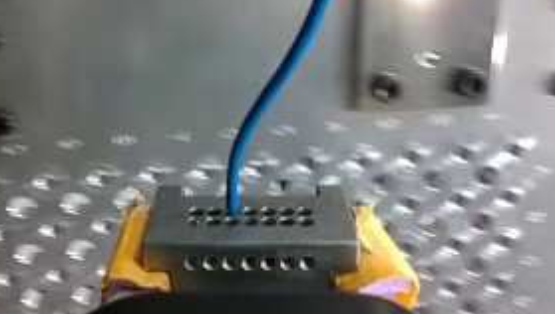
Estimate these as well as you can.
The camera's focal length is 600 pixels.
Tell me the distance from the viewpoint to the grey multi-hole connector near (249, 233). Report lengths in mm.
114
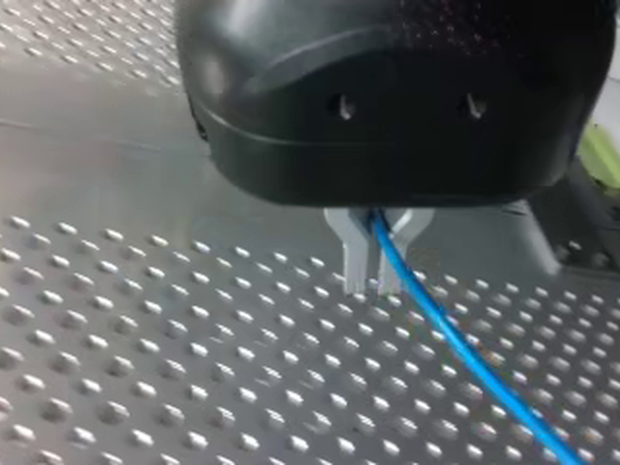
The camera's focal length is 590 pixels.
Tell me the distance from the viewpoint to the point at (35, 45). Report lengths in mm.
368
